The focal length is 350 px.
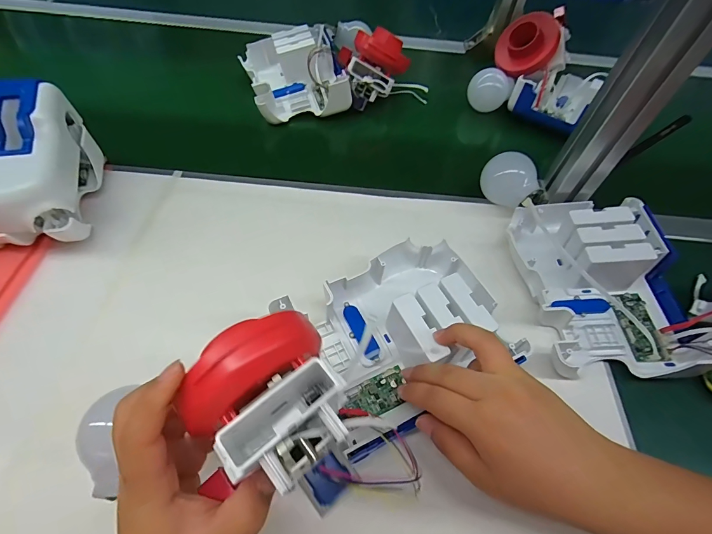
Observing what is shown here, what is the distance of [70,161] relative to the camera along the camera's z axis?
0.354m

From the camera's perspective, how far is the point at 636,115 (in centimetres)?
32.0

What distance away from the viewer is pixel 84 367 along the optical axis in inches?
13.15

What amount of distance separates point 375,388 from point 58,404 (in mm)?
282

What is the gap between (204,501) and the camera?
18.8 centimetres

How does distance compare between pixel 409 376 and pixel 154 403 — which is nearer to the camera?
pixel 154 403

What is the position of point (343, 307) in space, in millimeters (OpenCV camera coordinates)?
(-11, 38, 329)

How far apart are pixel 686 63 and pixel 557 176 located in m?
0.137

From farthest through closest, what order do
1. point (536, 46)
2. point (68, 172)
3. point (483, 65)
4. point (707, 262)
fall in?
point (483, 65) > point (536, 46) > point (707, 262) > point (68, 172)

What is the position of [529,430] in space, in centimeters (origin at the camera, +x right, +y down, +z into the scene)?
(10.0, 9.4, 20.2)

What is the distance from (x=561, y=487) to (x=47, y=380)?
40.7 centimetres

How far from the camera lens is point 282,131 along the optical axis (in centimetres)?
53.8

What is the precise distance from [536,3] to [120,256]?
56.74 inches

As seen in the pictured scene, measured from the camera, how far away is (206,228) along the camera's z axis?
0.422 metres

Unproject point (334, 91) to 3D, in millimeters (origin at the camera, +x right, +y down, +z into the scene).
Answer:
(-30, -249, 509)

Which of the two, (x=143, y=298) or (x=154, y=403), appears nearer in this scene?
(x=154, y=403)

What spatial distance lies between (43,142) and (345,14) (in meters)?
2.004

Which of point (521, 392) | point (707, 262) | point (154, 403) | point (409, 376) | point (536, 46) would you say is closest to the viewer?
point (154, 403)

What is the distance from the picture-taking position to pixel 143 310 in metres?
0.373

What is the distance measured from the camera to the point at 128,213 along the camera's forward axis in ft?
1.332

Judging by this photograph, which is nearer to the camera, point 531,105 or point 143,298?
point 143,298

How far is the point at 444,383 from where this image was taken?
0.239 meters

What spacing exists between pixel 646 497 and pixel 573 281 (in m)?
0.218
